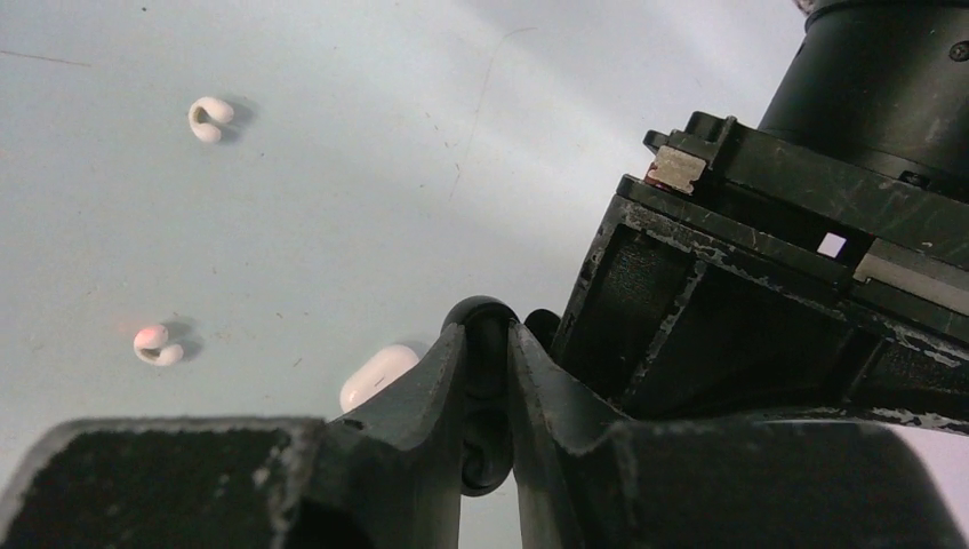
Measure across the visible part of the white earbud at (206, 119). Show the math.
True size: about 2.7 cm
Edge pixels: (197, 136), (219, 99)
Size in pixels = sqrt((219 - 197)^2 + (136 - 99)^2) = 43 px
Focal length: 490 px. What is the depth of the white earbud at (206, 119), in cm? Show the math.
Depth = focal length * true size / size in pixels = 490 * 2.7 / 43 = 30.8 cm
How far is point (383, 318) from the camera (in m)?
0.385
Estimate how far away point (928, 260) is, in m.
0.090
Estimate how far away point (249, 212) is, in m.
0.328
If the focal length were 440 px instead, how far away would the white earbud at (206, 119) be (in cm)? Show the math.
Depth = focal length * true size / size in pixels = 440 * 2.7 / 43 = 27.6 cm
